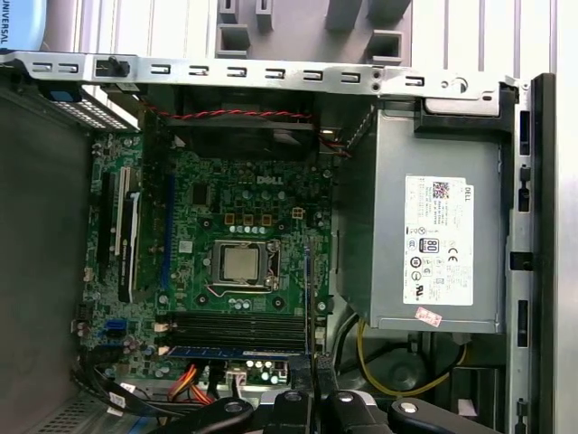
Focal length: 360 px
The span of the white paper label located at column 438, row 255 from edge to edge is 1.6 inches.
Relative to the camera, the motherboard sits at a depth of 14.0 inches.
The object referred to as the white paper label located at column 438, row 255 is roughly 3.0 inches long.
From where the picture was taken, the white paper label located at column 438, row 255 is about 8.5 inches away.
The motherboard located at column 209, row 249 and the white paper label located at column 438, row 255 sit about 8.6 inches from each other.
